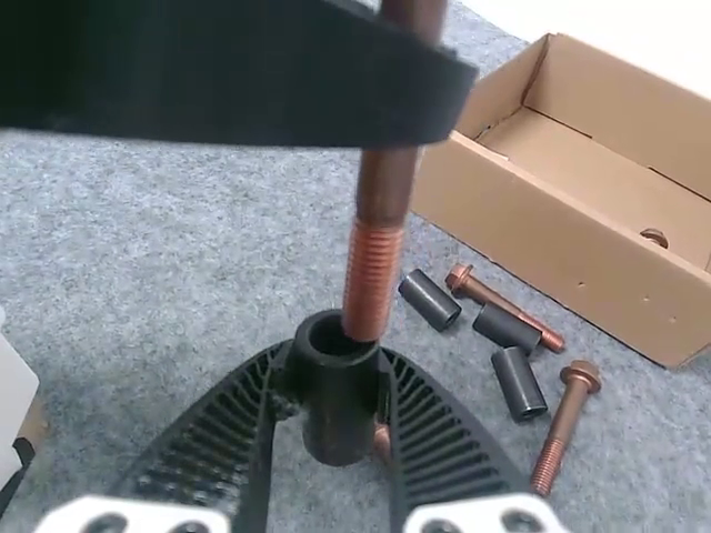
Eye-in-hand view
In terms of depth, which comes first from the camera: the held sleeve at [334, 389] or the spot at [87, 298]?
The held sleeve at [334, 389].
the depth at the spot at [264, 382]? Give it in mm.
108 millimetres.
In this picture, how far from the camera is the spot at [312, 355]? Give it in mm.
109 millimetres.
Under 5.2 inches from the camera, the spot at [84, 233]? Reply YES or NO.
NO.
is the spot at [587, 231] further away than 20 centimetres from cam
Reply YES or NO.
YES.
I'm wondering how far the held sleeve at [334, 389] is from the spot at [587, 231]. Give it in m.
0.197 metres.
